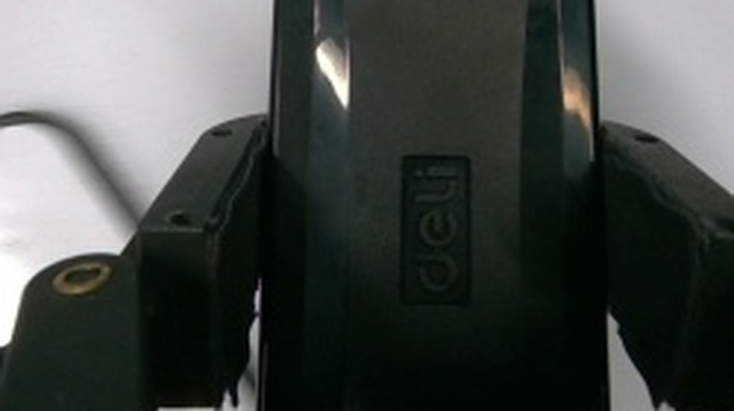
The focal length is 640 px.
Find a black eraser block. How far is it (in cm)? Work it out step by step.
Pixel: (430, 159)
Edge pixels: (274, 148), (594, 148)
Size in the image = 594 − 274 = 320 px
True size ≈ 3.9 cm
Depth = focal length × true size / size in the image = 640 × 3.9 / 320 = 7.8 cm
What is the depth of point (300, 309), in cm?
7.5
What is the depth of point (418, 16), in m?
0.079
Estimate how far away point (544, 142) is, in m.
0.078
